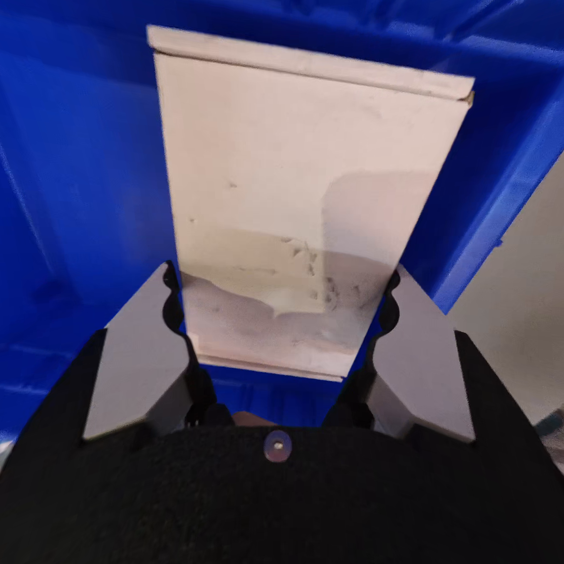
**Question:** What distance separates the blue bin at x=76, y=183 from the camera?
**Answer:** 15.7 centimetres

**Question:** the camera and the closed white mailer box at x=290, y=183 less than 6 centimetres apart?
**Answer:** No

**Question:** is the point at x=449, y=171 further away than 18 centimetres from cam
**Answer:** No

